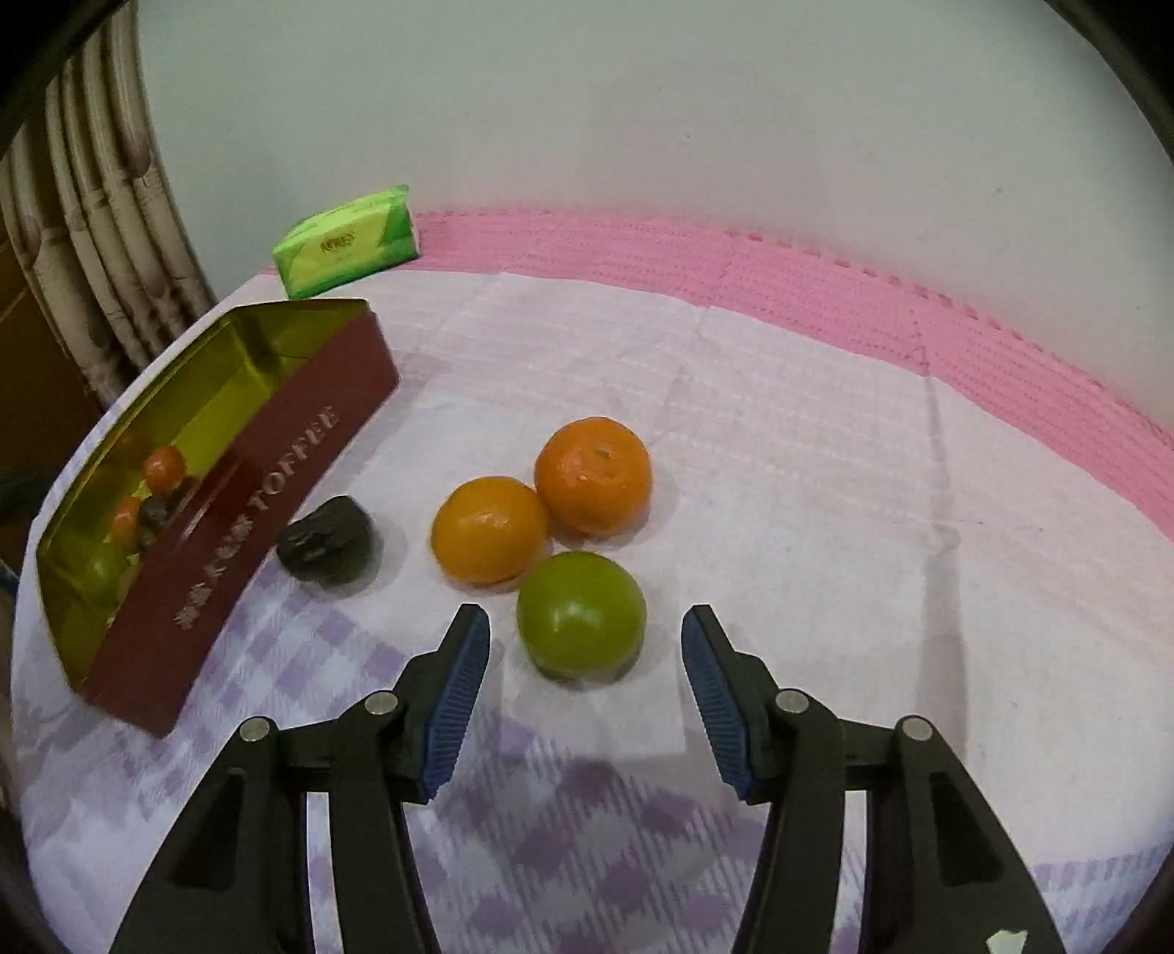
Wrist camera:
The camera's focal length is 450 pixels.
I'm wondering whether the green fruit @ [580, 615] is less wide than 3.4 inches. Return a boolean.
True
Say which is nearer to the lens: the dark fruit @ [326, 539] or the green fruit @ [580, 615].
The green fruit.
